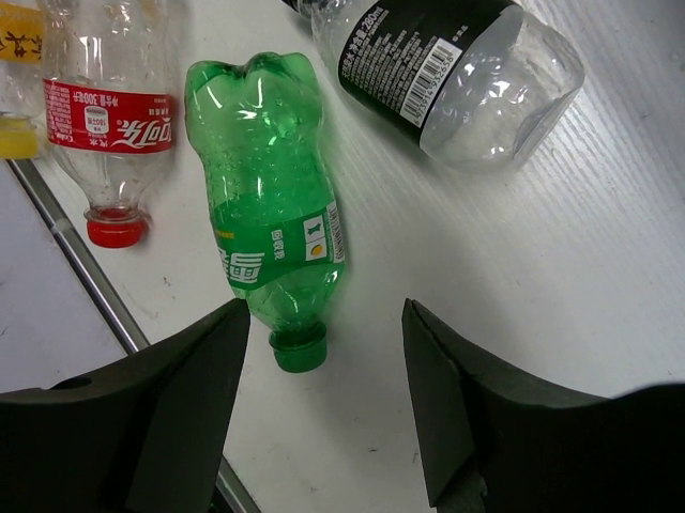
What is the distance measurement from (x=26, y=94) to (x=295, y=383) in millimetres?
258

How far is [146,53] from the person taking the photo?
0.696ft

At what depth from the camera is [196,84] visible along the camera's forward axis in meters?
0.17

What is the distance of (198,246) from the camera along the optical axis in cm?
26.4

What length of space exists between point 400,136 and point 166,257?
16.9 centimetres

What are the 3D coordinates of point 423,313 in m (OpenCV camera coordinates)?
(0.025, 0.016, 0.129)

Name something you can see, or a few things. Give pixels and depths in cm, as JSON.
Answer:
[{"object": "red-label bottle", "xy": [107, 128], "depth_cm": 21.1}, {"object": "black-label bottle", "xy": [448, 65], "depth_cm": 14.2}]

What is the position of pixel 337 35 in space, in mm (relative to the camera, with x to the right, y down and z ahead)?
(-2, -88, 161)

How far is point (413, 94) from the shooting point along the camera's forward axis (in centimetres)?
15.1

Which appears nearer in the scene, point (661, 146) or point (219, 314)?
point (219, 314)

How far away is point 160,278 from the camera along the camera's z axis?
279 millimetres

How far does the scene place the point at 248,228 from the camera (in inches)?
7.16

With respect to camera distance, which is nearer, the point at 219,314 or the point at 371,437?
the point at 219,314

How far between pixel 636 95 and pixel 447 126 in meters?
0.10

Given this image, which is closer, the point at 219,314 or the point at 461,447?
the point at 461,447

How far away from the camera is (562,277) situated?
0.20 meters

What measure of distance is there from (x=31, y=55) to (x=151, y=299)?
0.525ft

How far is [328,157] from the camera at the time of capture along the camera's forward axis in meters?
0.23
